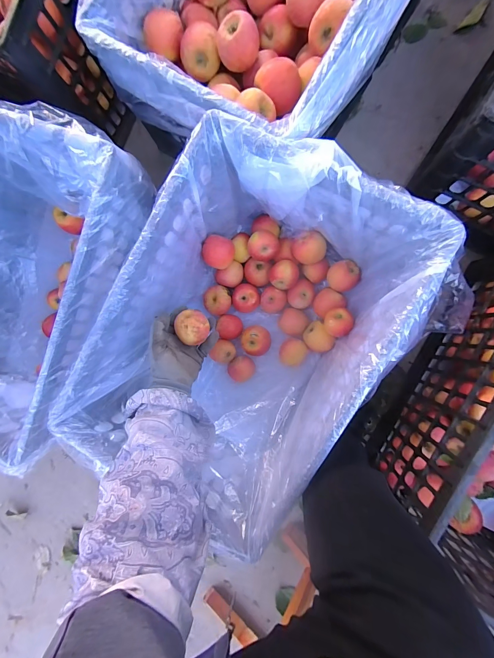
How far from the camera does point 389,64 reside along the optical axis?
0.622 meters

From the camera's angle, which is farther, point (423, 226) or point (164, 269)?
point (164, 269)

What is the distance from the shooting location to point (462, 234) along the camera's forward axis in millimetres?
347

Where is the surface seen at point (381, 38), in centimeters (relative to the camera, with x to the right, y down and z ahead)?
(15.6, -34.1, 37.1)

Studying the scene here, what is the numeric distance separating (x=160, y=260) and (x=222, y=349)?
0.221 metres

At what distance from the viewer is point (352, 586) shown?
0.781ft

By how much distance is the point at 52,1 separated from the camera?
44.6 cm

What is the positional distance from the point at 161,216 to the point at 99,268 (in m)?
0.143

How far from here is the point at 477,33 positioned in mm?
606

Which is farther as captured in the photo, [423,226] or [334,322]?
[334,322]

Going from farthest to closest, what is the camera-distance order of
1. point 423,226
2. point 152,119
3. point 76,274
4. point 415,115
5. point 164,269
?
point 415,115, point 152,119, point 164,269, point 76,274, point 423,226

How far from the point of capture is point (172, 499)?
311 millimetres

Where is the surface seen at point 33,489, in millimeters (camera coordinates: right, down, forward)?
(-549, 412, 702)

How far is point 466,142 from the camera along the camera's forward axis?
402mm

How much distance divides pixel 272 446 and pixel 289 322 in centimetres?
23.7

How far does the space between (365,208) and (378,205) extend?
2.2 centimetres

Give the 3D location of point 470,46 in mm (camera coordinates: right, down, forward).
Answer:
(421, -534, 609)

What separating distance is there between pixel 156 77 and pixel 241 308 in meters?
0.367

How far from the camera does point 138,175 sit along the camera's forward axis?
457 millimetres

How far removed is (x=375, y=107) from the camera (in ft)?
2.036

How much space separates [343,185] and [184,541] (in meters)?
0.442

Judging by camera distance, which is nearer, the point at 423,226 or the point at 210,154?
the point at 423,226

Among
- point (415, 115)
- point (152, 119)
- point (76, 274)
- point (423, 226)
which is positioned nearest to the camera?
point (423, 226)
